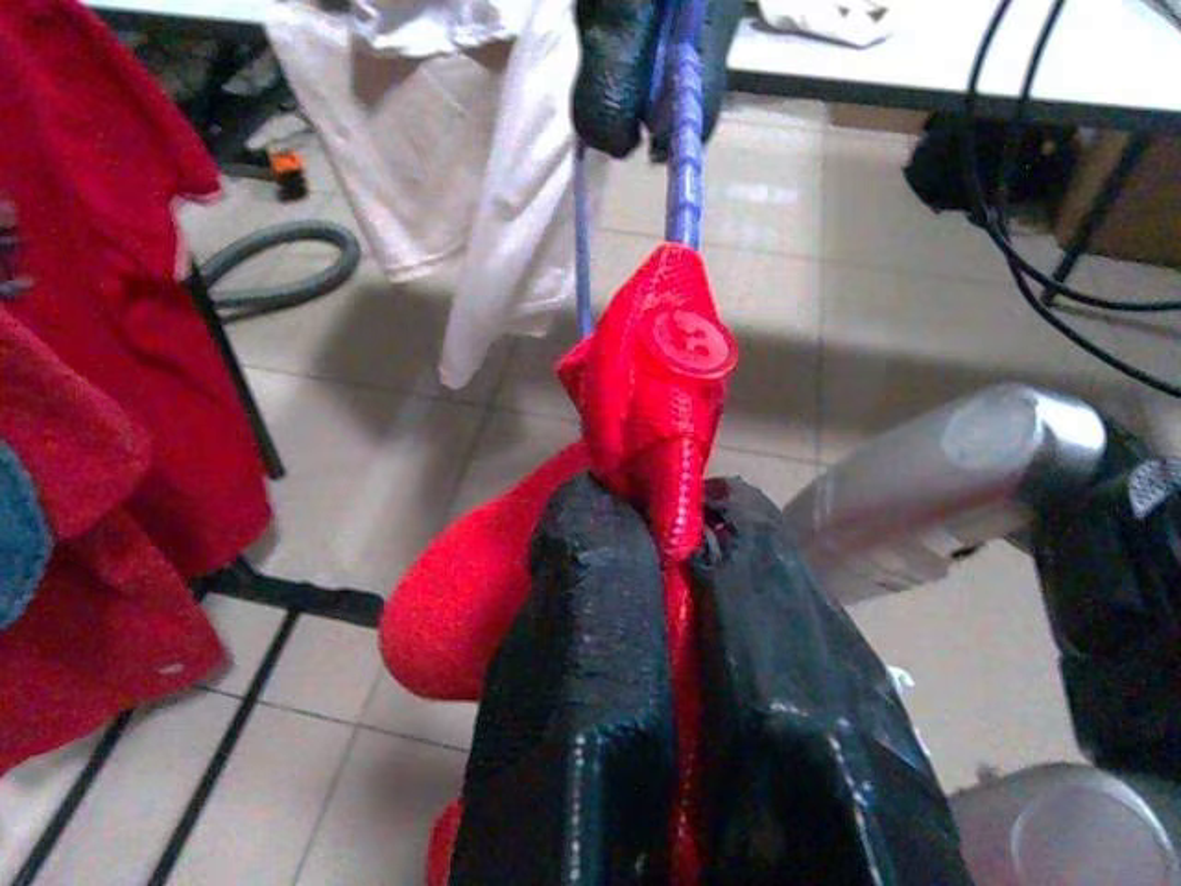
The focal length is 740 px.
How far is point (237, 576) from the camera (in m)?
1.01
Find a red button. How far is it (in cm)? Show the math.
Location: (694, 346)
Endpoints: (648, 323), (732, 365)
Span in pixels = √((732 - 648)² + (365 - 323)²) = 94 px
Physical span ≈ 1.1 cm
Depth = focal length × physical span / span in pixels = 740 × 1.1 / 94 = 8.7 cm
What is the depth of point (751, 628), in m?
0.06
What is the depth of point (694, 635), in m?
0.07
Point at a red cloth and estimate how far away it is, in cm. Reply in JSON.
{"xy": [646, 379], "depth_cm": 8.0}
